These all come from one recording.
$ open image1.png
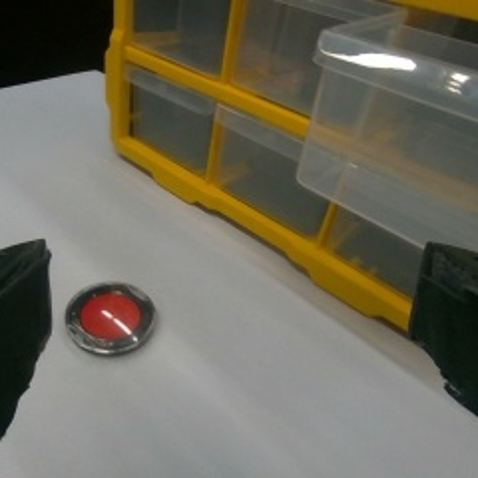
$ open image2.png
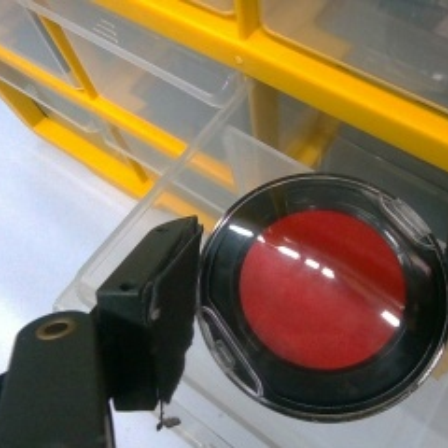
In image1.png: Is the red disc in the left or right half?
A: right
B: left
B

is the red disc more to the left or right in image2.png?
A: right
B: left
A

